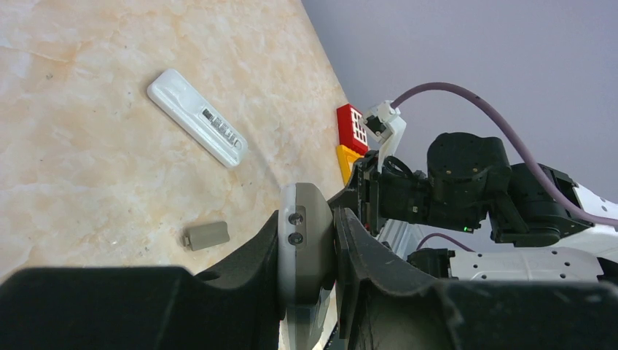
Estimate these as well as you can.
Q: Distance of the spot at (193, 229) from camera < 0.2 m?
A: no
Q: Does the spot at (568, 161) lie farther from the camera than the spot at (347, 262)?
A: yes
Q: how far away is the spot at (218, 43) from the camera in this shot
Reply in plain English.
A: 0.452 m from the camera.
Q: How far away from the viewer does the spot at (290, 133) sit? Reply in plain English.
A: It's about 0.531 m away.
